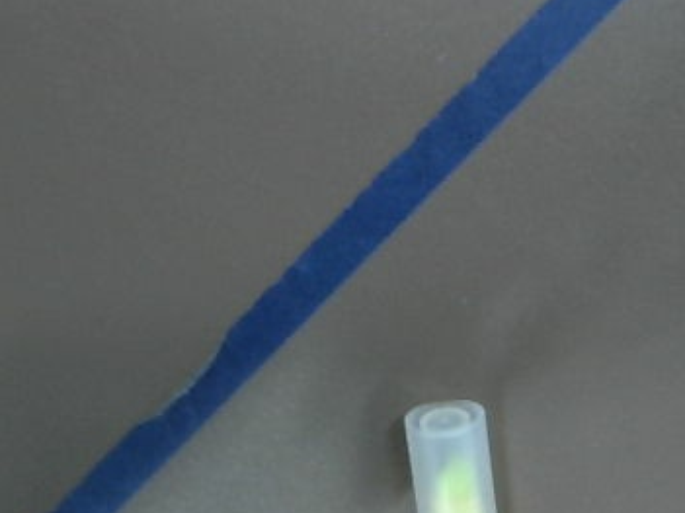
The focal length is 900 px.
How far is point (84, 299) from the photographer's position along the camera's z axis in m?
0.189

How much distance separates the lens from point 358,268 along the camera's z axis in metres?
0.179

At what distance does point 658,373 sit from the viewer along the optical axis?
0.578 feet

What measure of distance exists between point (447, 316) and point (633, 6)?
0.228 ft

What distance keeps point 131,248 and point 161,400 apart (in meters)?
0.032

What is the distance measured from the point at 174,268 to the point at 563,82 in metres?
0.085

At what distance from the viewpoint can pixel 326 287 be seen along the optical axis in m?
0.181

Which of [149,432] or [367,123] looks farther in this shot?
[149,432]

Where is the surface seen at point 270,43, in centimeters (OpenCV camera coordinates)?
(-1.4, -4.1, 17.1)

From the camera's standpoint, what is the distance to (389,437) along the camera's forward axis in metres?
0.187

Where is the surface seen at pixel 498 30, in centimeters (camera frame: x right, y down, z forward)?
(2.9, -4.2, 16.4)

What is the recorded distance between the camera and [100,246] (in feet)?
0.610

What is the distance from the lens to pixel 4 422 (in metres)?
0.198

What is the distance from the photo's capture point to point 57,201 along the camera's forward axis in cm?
18.5

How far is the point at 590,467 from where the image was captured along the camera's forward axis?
183mm

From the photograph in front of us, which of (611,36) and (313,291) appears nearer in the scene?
(611,36)

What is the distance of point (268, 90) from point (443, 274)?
49 mm

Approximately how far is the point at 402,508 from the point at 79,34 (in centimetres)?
11.5

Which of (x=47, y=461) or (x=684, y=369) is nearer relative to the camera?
(x=684, y=369)

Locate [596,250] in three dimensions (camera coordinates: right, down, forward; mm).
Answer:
(49, -1, 172)

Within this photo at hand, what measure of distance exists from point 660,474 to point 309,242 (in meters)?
0.085
